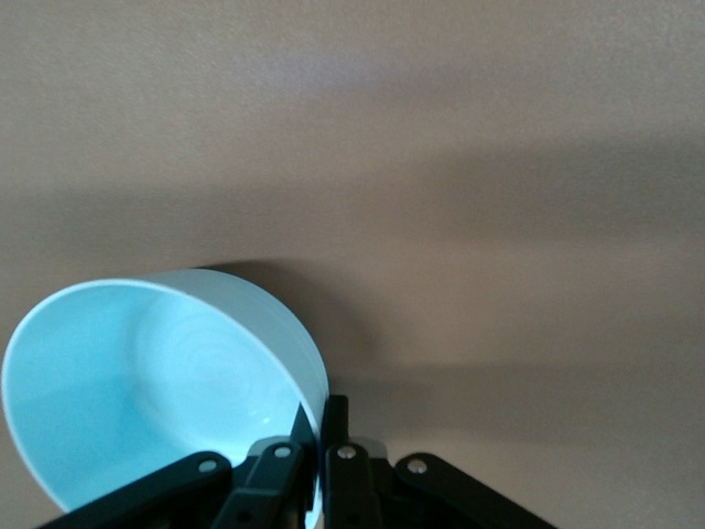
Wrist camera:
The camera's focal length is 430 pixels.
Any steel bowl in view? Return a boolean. false
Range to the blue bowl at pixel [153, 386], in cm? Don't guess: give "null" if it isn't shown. From where the picture was taken, the blue bowl at pixel [153, 386] is about 18.5cm away.
